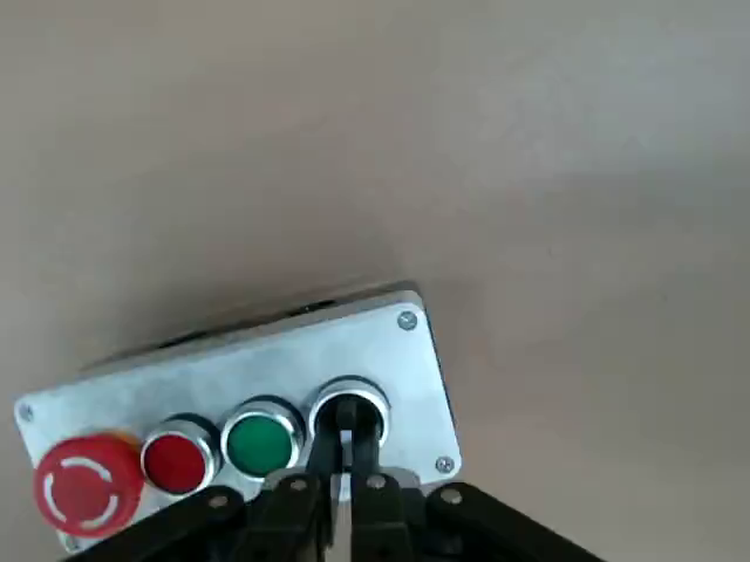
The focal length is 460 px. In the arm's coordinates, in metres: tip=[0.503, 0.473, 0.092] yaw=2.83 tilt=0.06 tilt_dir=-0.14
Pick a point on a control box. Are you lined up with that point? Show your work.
Control box: pixel (253, 386)
Where the gripper would land: (370, 368)
Gap right in the picture: about -0.037 m
Gap up in the picture: about 0.015 m, ignoring height (the point only appears below the landing spot because of the viewpoint)
Picture right, in the arm's axes = (cos(yaw), sin(yaw)) = (cos(2.83), sin(2.83)) = (-0.952, 0.307)
Picture up, in the arm's axes = (-sin(yaw), cos(yaw)) = (-0.307, -0.952)
Move = gap right * picture right + gap up * picture up = -0.037 * (-0.952, 0.307) + 0.015 * (-0.307, -0.952) = (0.031, -0.026) m
New position = tip + move = (0.503, 0.473) + (0.031, -0.026) = (0.534, 0.447) m
Length of the move = sqrt(0.031^2 + (-0.026)^2) = 0.040 m
Lined up (within 0.02 m)? 0.040 >= 0.02, so no
